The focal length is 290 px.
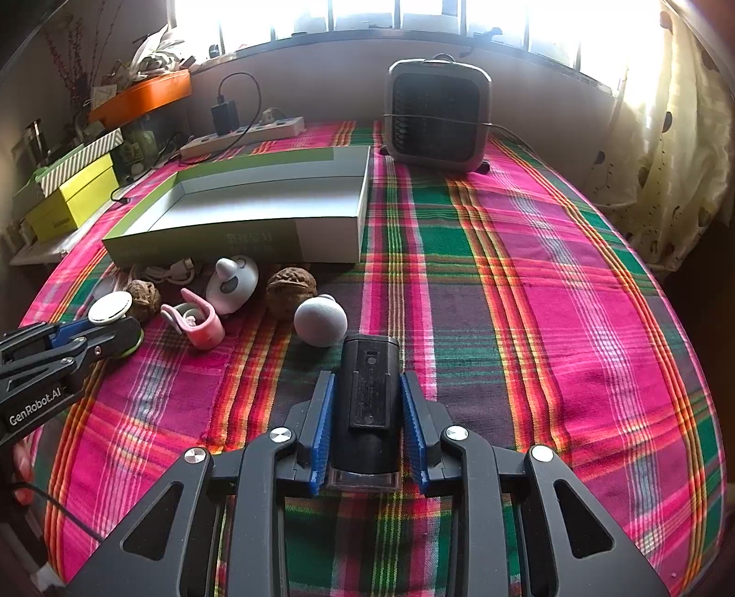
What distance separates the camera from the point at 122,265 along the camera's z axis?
195 millimetres

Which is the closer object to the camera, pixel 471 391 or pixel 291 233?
pixel 471 391

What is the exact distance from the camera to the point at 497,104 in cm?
46.0

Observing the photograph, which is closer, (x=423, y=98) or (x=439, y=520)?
(x=439, y=520)

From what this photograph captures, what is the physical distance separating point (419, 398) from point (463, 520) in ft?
0.167

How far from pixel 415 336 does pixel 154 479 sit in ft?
0.508

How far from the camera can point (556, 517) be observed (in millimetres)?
40

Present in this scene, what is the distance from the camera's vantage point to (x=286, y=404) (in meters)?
0.121

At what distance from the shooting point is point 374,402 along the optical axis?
0.341 ft

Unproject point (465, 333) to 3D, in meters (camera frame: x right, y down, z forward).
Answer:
(0.052, 0.018, 0.147)

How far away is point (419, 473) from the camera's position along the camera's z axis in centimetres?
6.9

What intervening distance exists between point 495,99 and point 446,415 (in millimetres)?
640

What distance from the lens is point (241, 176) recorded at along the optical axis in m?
0.280

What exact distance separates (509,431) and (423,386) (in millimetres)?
46

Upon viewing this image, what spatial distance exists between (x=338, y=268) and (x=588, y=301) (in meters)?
0.179

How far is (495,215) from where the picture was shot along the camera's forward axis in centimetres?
23.0

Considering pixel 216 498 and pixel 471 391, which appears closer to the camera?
pixel 216 498

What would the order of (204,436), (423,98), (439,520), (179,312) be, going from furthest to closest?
(423,98), (179,312), (204,436), (439,520)

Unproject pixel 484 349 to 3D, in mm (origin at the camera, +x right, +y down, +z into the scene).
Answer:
(61, 26, 139)

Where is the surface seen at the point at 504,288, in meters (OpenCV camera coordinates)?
(0.088, -0.007, 0.170)

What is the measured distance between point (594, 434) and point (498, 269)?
0.124 meters

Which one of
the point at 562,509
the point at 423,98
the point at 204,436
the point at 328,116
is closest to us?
the point at 562,509

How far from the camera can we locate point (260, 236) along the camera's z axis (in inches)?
6.60
